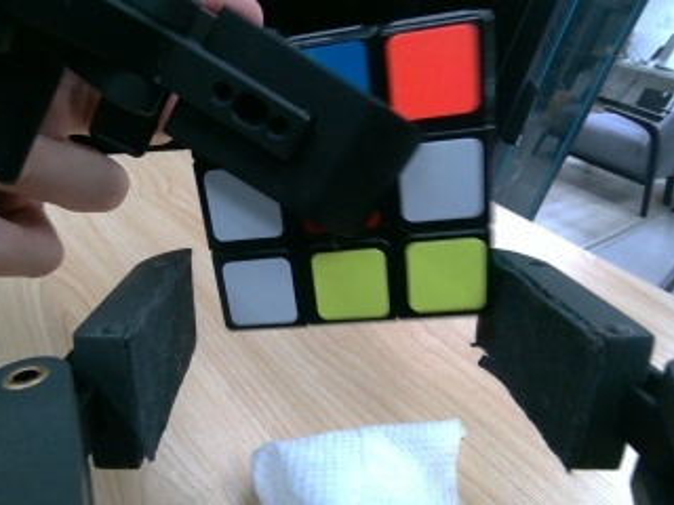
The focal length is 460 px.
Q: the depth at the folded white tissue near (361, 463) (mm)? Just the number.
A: 199
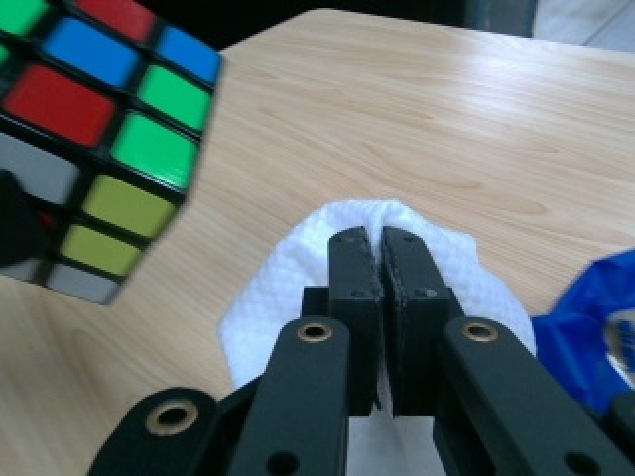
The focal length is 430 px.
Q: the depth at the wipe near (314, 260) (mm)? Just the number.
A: 114
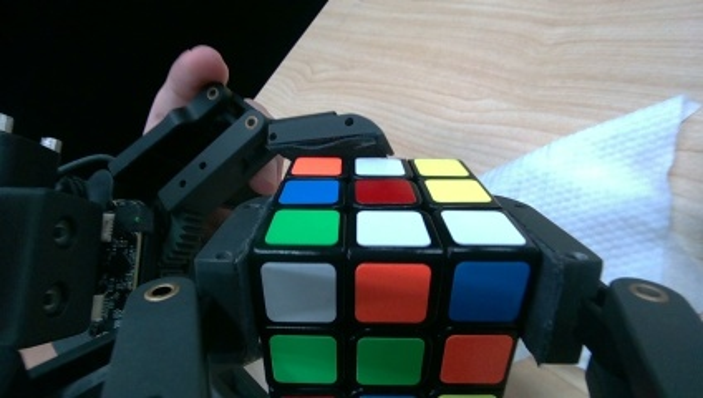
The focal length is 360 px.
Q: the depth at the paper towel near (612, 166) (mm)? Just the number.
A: 174
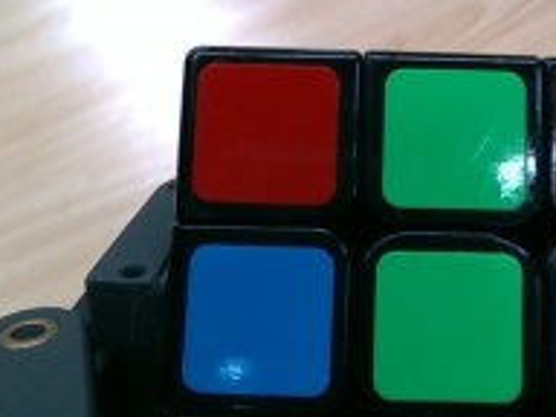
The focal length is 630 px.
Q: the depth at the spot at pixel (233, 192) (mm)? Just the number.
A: 75
